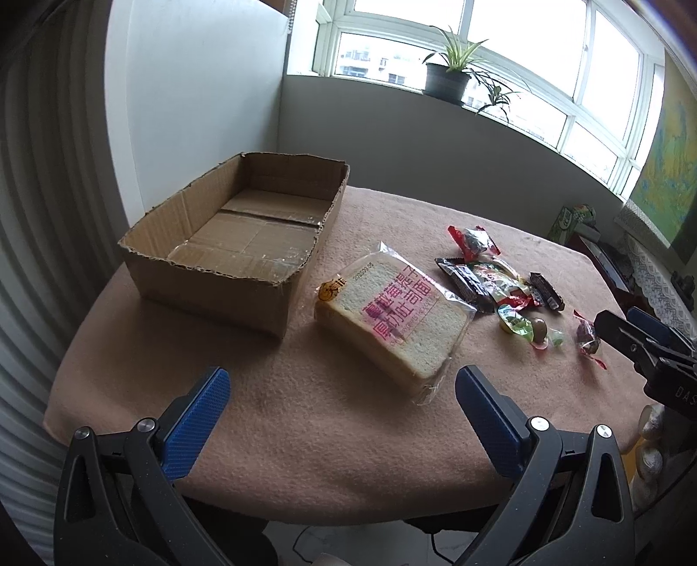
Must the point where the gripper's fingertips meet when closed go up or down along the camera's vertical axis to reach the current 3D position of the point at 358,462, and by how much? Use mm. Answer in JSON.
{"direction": "down", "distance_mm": 75}

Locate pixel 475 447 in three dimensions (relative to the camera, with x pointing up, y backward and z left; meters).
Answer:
(-0.116, -0.153, -0.096)

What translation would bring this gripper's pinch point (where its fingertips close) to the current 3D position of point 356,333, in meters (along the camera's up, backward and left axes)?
(0.003, -0.059, -0.009)

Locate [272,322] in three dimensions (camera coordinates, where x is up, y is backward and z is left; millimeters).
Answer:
(-24, -184, 51)

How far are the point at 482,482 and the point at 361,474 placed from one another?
9.1cm

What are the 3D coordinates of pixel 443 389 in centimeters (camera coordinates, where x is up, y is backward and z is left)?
(-7.9, -19.0, -7.8)

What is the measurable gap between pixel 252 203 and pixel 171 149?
161mm

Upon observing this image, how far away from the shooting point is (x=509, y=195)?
806 millimetres

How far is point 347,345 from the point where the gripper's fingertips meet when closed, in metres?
0.08

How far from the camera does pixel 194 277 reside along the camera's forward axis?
0.16m

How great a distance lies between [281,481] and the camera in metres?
0.13

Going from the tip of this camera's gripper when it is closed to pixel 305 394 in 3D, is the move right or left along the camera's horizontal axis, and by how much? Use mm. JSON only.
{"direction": "left", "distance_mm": 26}

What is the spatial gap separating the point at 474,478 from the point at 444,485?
25 millimetres

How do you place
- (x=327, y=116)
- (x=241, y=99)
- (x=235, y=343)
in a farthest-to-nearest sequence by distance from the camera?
(x=327, y=116)
(x=241, y=99)
(x=235, y=343)

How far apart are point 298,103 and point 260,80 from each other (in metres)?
0.20

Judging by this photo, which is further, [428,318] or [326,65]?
[326,65]

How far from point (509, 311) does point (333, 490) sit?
0.24m

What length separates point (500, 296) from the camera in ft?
0.89

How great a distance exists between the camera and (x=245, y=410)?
15.8cm

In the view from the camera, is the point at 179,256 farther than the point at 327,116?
No

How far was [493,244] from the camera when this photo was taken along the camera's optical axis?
1.086 ft

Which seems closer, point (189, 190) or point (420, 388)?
point (420, 388)

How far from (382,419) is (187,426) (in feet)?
0.44

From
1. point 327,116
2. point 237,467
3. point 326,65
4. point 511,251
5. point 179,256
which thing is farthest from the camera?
point 326,65

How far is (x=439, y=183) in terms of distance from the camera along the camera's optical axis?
82.3cm

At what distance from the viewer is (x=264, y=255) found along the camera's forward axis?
0.27 m

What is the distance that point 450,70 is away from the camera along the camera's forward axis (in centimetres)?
53.1
